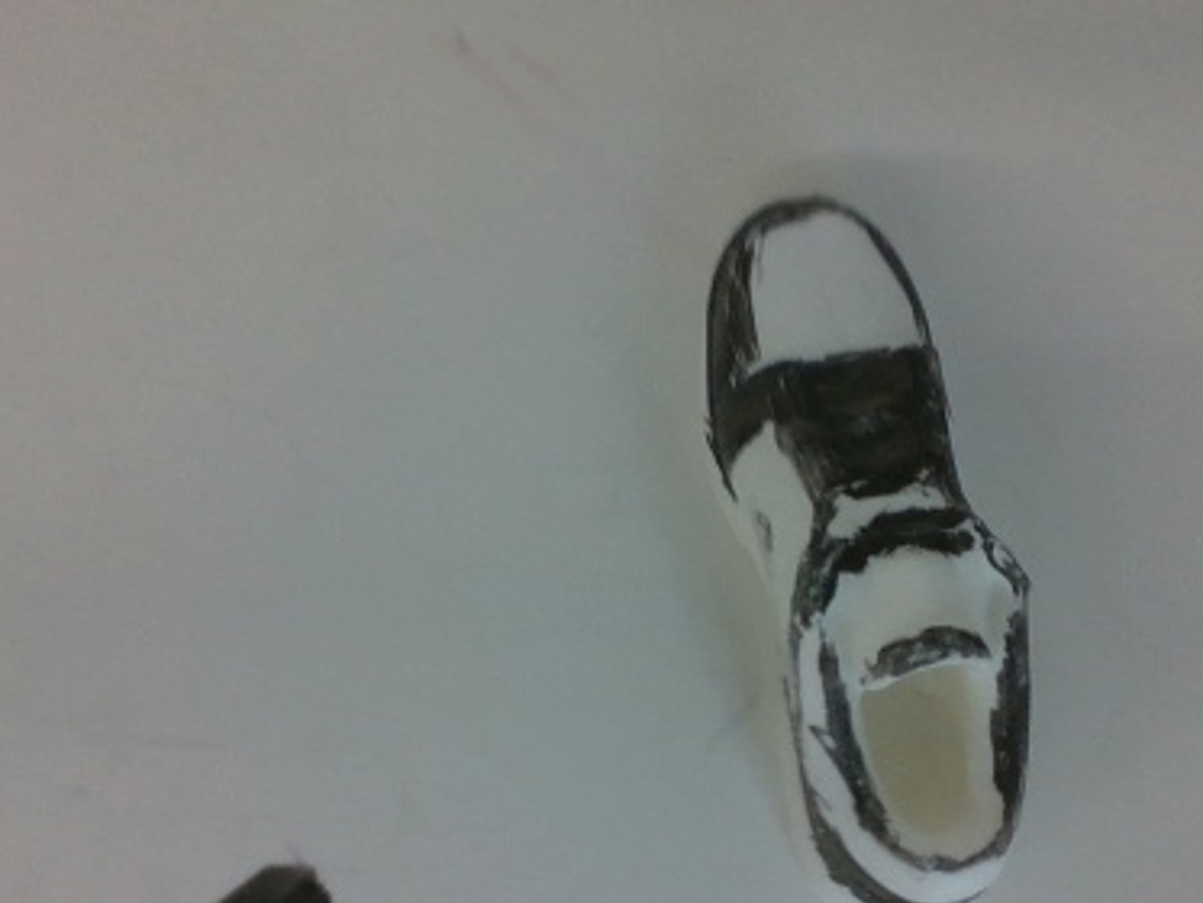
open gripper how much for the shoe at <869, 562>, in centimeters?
Something like 4.8 cm.

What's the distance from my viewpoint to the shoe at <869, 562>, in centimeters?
Looks like 27.8 cm.

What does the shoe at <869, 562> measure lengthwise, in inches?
My estimate is 6.3 in.

